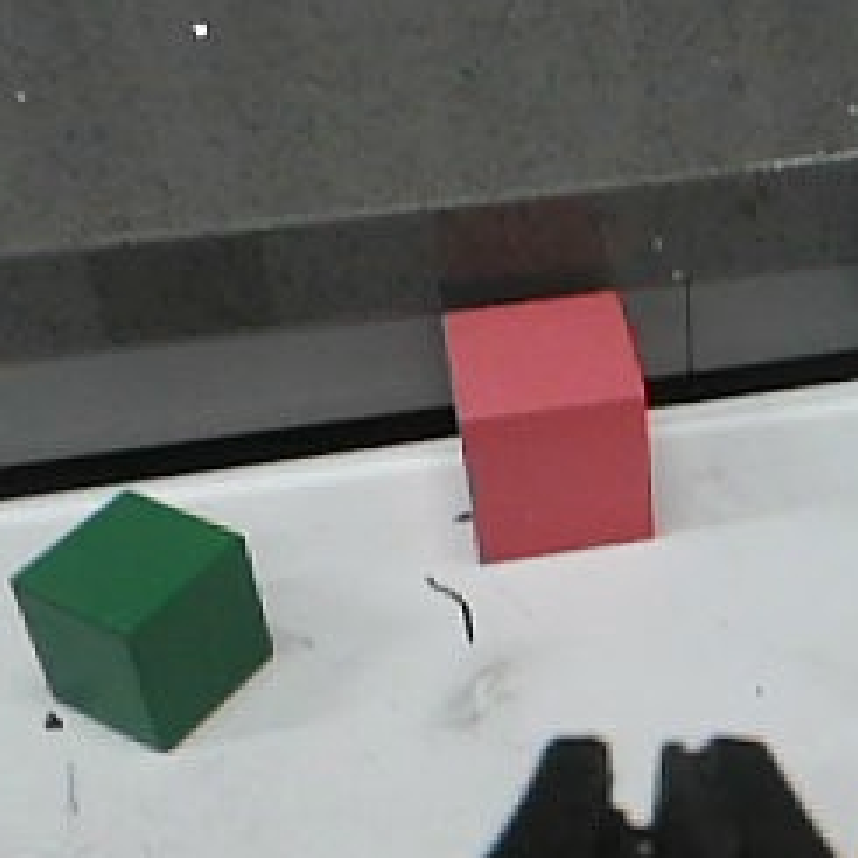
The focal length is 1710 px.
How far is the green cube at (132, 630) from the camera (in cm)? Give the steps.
Actual size: about 7.4 cm
Opposite edges: (52, 693), (243, 544)
Apparent size = sqrt((243 - 52)^2 + (693 - 544)^2) = 242 px
Distance from the camera = focal length * actual size / apparent size = 1710 * 7.4 / 242 = 52.3 cm
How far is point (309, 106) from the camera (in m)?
0.612
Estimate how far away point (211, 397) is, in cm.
59.5
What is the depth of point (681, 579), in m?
0.555
